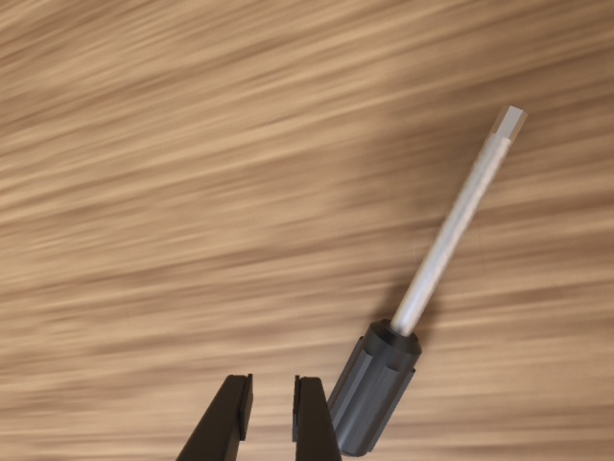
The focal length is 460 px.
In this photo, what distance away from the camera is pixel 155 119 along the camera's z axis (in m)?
0.206

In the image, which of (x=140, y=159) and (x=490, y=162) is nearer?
(x=490, y=162)

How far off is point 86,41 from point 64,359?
6.10 inches

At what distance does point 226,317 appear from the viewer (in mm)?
201

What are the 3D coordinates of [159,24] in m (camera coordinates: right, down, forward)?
(-0.064, -0.090, 0.202)

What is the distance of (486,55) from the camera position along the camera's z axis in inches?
6.30

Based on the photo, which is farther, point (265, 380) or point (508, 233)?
point (265, 380)

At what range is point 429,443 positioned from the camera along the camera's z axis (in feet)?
0.577

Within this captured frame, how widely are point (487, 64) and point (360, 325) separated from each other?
0.105 meters

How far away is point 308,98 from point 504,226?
8.7 cm

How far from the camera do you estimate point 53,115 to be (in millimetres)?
225

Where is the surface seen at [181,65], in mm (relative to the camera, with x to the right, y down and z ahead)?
(-54, -71, 200)

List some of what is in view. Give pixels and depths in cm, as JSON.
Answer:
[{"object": "screwdriver", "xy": [394, 339], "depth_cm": 15.8}]

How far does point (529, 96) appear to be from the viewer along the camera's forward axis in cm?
15.7

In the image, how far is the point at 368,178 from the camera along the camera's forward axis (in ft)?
0.579

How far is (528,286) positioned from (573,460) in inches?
2.43

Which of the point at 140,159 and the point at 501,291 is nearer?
the point at 501,291

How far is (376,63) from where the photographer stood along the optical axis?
0.173m
